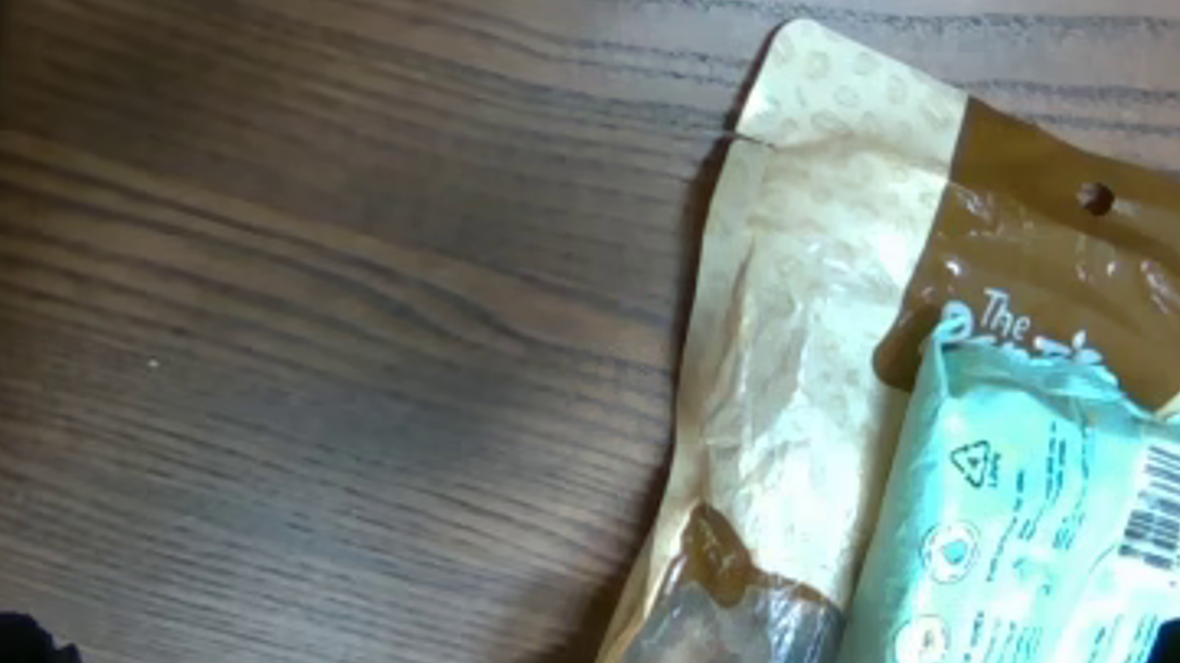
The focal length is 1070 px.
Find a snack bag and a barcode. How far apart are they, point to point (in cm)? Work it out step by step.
Snack bag: at (910, 207), depth ≈ 21.4 cm
Barcode: at (1171, 475), depth ≈ 21.4 cm
Offset across the image ≈ 7.6 cm
Depth offset = 21.4 - 21.4 = 0.0 cm
Distance = √(offset across the image² + depth offset²) = √(7.6² + 0.0²) = 7.6 cm
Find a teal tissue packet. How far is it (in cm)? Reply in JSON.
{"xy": [1057, 491], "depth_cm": 20.5}
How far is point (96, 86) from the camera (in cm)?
22.1
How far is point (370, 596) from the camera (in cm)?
25.4
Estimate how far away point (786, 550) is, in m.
0.215
